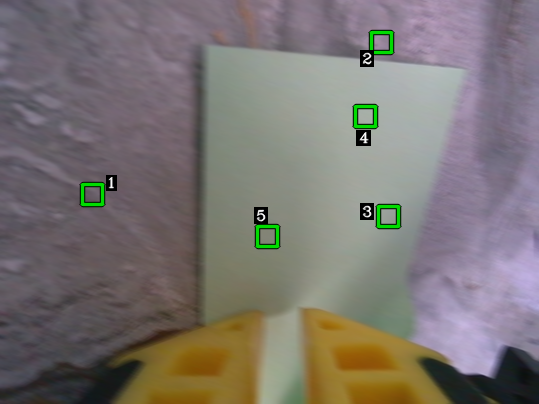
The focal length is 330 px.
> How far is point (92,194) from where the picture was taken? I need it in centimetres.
5.3 centimetres.
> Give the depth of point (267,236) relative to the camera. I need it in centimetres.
8.0 centimetres.
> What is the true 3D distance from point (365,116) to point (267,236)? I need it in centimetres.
4.0 centimetres.
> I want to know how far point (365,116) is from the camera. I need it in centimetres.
8.6 centimetres.
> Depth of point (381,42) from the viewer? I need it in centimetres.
8.1 centimetres.
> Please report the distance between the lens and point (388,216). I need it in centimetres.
11.4 centimetres.
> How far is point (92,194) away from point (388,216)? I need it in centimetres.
9.2 centimetres.
